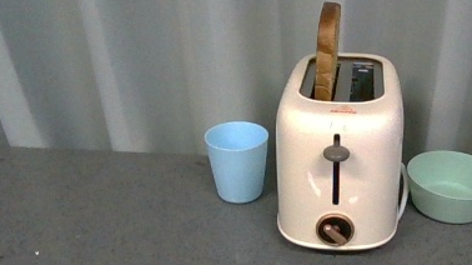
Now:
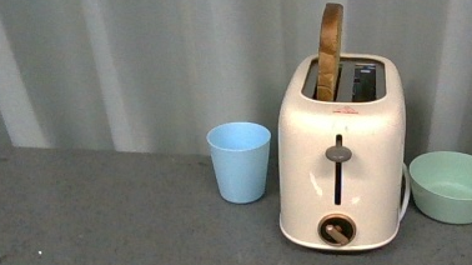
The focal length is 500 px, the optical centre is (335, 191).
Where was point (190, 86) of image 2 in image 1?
[187, 86]
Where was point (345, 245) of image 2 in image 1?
[343, 245]
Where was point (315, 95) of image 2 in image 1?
[313, 95]
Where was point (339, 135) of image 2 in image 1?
[336, 135]
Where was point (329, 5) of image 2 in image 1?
[326, 4]
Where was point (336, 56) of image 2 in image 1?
[334, 56]
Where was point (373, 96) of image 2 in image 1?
[371, 96]
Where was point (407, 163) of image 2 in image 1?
[405, 162]
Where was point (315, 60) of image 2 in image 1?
[312, 59]
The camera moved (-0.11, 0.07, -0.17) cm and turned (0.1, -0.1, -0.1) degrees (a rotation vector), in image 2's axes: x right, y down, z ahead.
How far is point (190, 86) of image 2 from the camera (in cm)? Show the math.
Same point in image 1: (187, 86)
Lens distortion: small
With the camera's turn undone = (187, 86) rotated by (-0.1, 0.1, 0.1) degrees = (188, 87)
Shift in x = 188 - 190 = -2 px, too small to triangulate
Depth ~ 71.2 cm
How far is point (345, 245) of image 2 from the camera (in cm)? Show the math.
Same point in image 1: (343, 245)
Lens distortion: small
With the camera's turn undone = (343, 245) rotated by (-0.1, 0.1, 0.1) degrees = (344, 246)
Shift in x = 344 - 345 = -1 px, too small to triangulate
Depth ~ 53.2 cm
